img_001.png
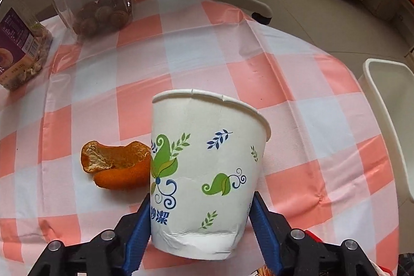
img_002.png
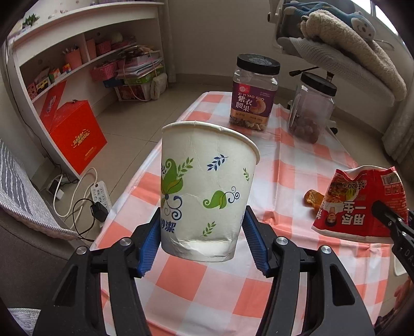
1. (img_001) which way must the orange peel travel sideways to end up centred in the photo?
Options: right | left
right
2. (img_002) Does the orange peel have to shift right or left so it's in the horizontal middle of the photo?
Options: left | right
left
